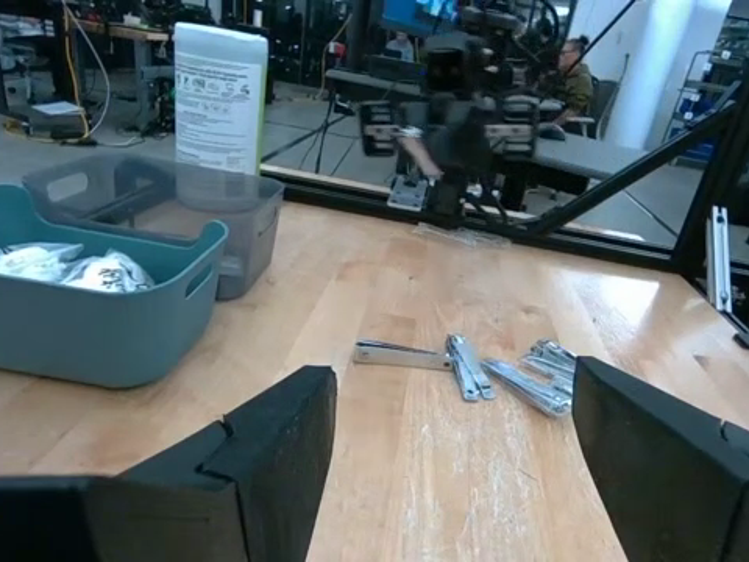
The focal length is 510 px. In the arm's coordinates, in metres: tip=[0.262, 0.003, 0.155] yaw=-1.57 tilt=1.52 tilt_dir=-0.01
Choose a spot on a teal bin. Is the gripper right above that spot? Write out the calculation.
Teal bin: pixel (39, 328)
Spot straight below the gripper: below the image
Error right in the image ~ -0.212 m
Error up in the image ~ 0.168 m
Image right, in the arm's axes = (cos(yaw), sin(yaw)) = (cos(-1.57), sin(-1.57)) = (0.001, -1.000)
Image up, in the arm's axes = (-sin(yaw), cos(yaw)) = (1.000, 0.001)
Move = error right * image right + error up * image up = -0.212 * (0.001, -1.000) + 0.168 * (1.000, 0.001) = (0.168, 0.212) m
Target = tip + move = (0.262, 0.003) + (0.168, 0.212) = (0.430, 0.215) m
Length of the move = sqrt(0.168**2 + 0.212**2) = 0.270 m
Lined up (within 0.02 m)? 0.270 >= 0.02, so no
